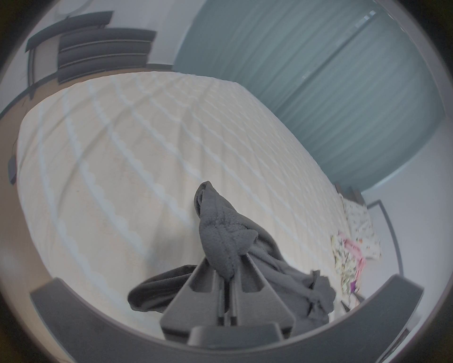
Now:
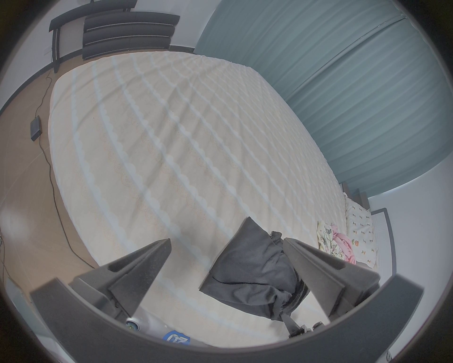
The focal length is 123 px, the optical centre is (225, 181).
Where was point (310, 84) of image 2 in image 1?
[296, 94]
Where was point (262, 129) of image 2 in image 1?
[273, 158]
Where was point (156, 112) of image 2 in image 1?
[167, 168]
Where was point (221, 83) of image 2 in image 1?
[222, 107]
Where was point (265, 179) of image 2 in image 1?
[291, 218]
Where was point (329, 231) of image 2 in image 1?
[341, 242]
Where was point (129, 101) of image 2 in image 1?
[122, 154]
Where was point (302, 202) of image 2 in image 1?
[318, 224]
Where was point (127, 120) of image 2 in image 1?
[130, 190]
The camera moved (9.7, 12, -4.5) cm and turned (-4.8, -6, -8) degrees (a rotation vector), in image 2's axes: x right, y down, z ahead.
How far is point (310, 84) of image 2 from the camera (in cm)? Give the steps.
Match in image 1: (296, 94)
Lens distortion: too large to triangulate
Estimated depth ~ 92.2 cm
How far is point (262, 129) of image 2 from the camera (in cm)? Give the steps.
Match in image 1: (273, 158)
Lens distortion: small
With the camera's turn undone = (273, 158) rotated by (4.8, 6, 8) degrees = (293, 154)
Parallax in x = 293 - 262 = 31 px
Pixels from centre = 293 - 225 = 68 px
Depth = (focal length * move right - pixels from centre * move ahead) / parallax = (123 * 9.7 - 68 * (-4.5)) / 31 = (1193.1 - (-306)) / 31 = 1499.1 / 31 = 48.4 cm
